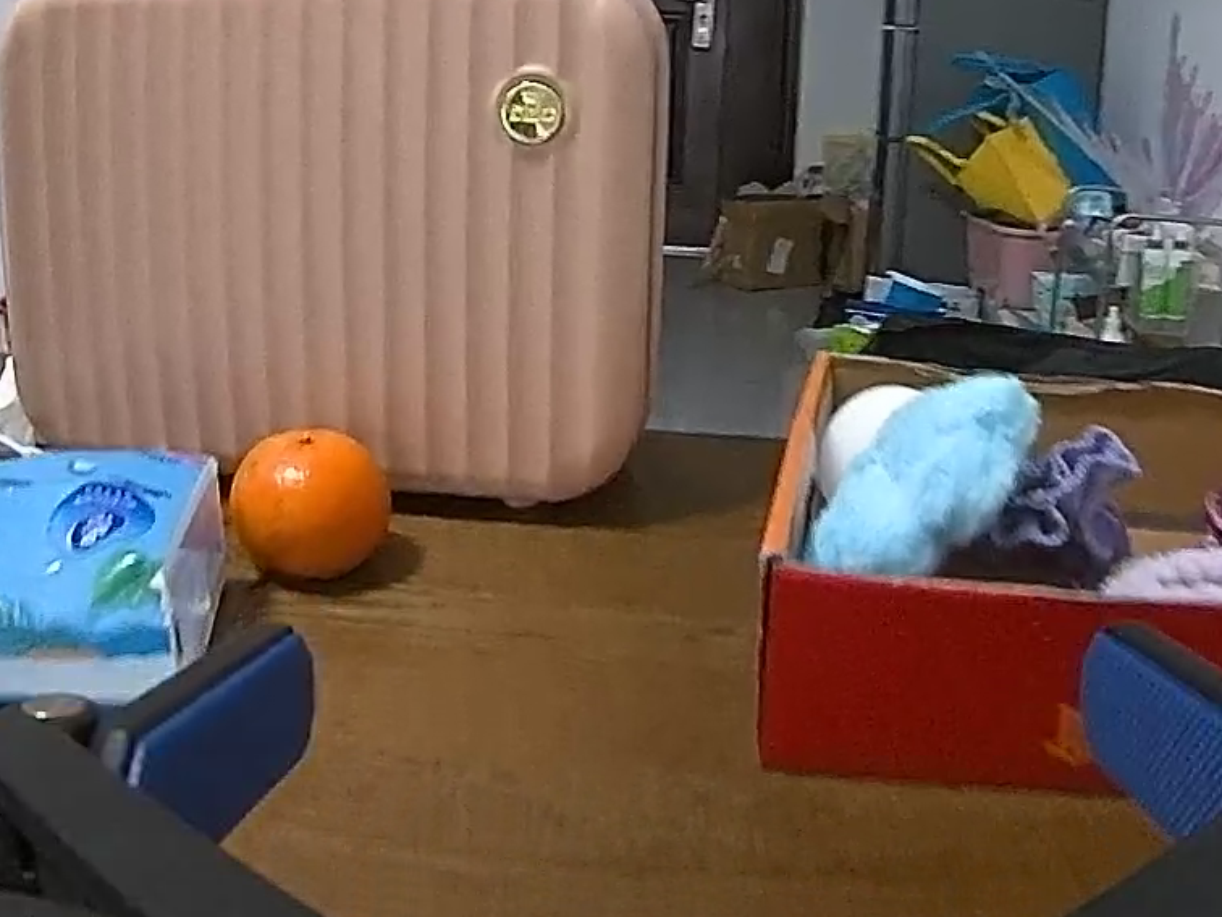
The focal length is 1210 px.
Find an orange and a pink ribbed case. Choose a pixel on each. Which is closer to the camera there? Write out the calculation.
Orange: pixel (307, 505), depth ≈ 43.4 cm
Pink ribbed case: pixel (327, 240), depth ≈ 48.3 cm
Depths: 43.4 < 48.3
Closer to the camera: orange
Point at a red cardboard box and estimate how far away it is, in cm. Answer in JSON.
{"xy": [1046, 676], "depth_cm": 32.4}
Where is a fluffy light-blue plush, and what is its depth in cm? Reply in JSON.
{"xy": [927, 473], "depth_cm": 35.5}
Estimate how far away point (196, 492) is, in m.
0.392
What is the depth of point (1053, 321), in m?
2.410
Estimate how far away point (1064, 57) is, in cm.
294.4
